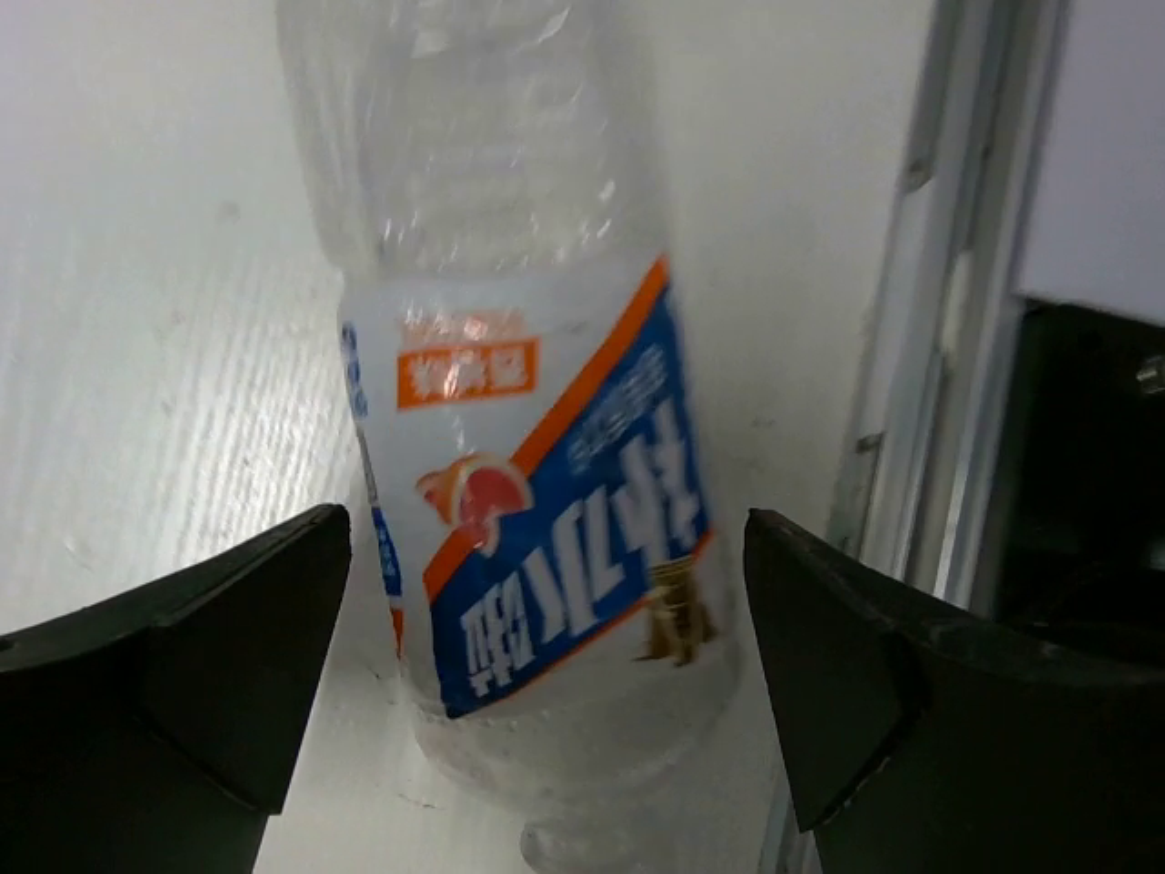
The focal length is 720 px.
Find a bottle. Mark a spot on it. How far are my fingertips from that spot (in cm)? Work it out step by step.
Where the fingertips would meet: pixel (543, 524), depth ≈ 14.9 cm
Bottle: pixel (476, 135), depth ≈ 17.2 cm
Forward = object depth - fingertip depth = 17.2 - 14.9 = 2.3 cm
Right of the fingertips ≈ -1.7 cm
Down from the fingertips ≈ -9.1 cm
Straight-line distance = √(forward² + right² + down²) = √(2.3² + (-1.7)² + (-9.1)²) = 9.5 cm
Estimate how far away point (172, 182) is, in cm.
16.8
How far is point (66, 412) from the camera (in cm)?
16.5
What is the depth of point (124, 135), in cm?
16.6
